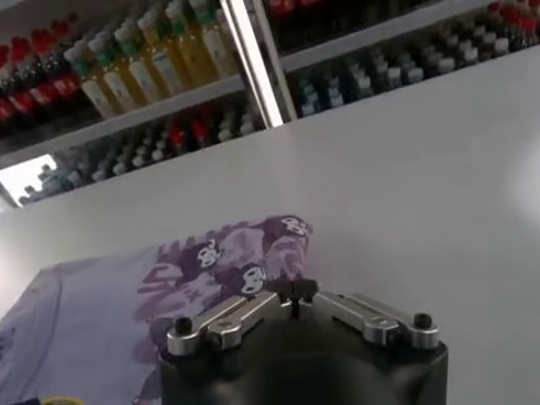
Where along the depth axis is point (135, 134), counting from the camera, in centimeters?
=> 132.5 centimeters
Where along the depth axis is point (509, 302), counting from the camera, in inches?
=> 8.3 inches
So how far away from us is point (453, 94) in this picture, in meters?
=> 0.402 meters
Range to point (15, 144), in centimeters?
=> 111.9 centimeters
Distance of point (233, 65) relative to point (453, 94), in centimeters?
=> 67.1 centimeters
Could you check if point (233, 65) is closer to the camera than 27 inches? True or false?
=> false
